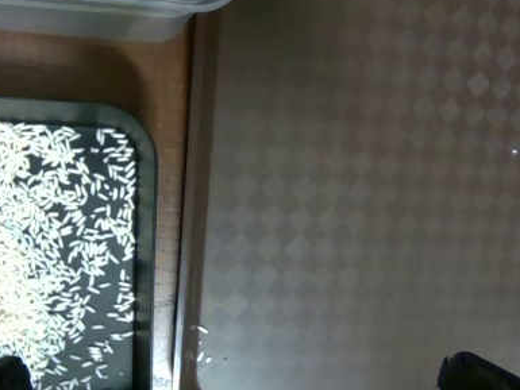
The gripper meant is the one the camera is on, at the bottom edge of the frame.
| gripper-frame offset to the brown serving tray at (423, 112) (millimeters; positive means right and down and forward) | (115, -16, 196) |
